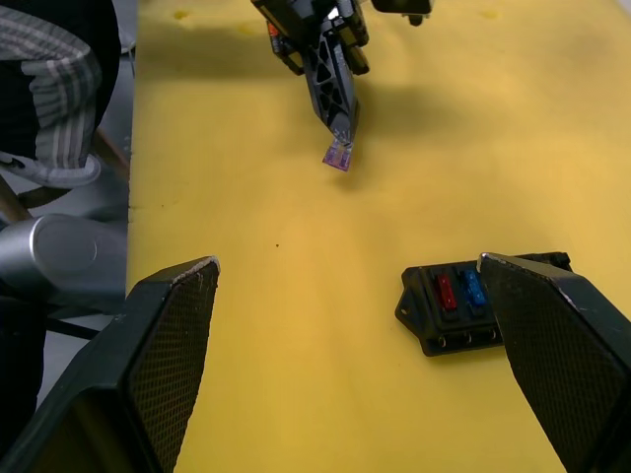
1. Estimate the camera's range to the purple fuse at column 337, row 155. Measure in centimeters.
~25.2 cm
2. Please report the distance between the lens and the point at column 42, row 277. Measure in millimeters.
~348 mm
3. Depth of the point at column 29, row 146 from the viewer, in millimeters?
~711 mm
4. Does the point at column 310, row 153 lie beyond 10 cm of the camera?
yes
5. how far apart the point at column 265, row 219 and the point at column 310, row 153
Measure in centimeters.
~6.3 cm
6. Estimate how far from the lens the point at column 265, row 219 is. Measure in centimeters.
~24.8 cm
